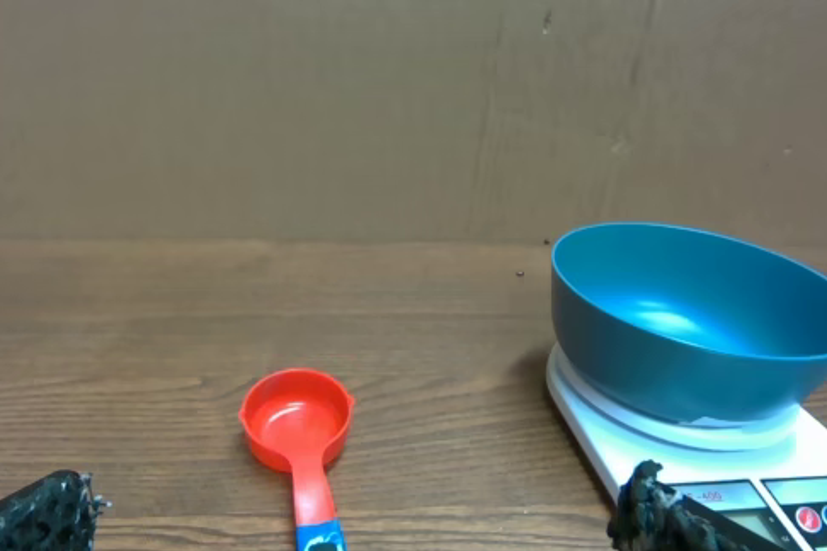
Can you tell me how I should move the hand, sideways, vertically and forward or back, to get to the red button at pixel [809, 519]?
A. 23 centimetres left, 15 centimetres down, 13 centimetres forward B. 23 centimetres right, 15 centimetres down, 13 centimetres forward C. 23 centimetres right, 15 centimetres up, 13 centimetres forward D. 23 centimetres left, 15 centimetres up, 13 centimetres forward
B. 23 centimetres right, 15 centimetres down, 13 centimetres forward
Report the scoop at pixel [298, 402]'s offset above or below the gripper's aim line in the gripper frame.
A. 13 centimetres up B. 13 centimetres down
B. 13 centimetres down
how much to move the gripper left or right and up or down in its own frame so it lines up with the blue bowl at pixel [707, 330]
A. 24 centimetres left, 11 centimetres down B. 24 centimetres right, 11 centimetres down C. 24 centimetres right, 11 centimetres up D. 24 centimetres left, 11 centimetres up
B. 24 centimetres right, 11 centimetres down
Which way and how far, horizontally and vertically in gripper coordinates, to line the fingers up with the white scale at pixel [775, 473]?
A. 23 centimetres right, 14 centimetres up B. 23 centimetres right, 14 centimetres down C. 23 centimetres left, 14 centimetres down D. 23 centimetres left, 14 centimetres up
B. 23 centimetres right, 14 centimetres down
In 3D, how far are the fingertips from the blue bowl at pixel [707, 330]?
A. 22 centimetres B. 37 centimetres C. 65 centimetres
B. 37 centimetres
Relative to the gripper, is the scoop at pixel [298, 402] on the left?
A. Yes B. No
A. Yes
